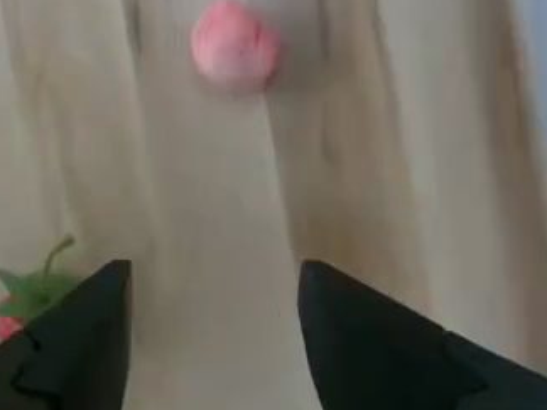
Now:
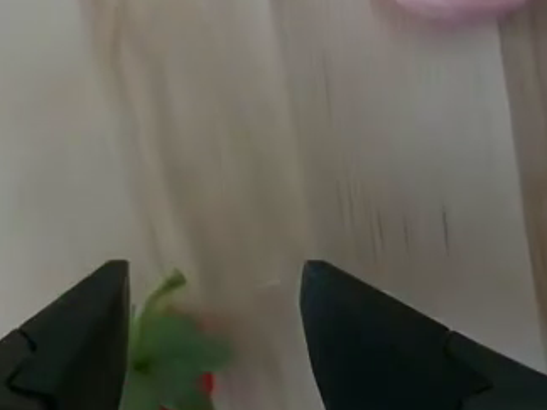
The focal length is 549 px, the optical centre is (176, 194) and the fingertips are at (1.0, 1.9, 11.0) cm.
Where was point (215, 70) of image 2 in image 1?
[100, 114]
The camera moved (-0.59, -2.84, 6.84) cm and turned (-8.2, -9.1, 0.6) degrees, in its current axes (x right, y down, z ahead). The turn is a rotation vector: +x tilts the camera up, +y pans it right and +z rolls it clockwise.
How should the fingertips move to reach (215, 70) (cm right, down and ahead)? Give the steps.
Match in image 1: (100, 114)
Lens distortion: small
With the camera's turn undone = (100, 114) rotated by (8.2, 9.1, -0.6) degrees = (186, 33)
Disparity in y = 33 - 70 = -37 px
Pixels from centre = 33 - 194 = -161 px
Depth = (focal length * move down - pixels from centre * move ahead) / disparity = (549 * (-2.84) - (-161) * 6.84) / (-37) = (-1559.16 - (-1101.24)) / (-37) = -457.92 / (-37) = 12.4 cm
Right of the camera = (x - centre x) * depth / focal length = (215 - 176) * 12.4 / 549 = 0.9 cm
Down from the camera = (y - centre y) * depth / focal length = (70 - 194) * 12.4 / 549 = -2.8 cm
Offset = (right, down, depth) - fingertips = (0.9, -2.8, 12.4) - (1.0, 1.9, 11.0) = (-0.1, -4.7, 1.4) cm
Between the fingers? no
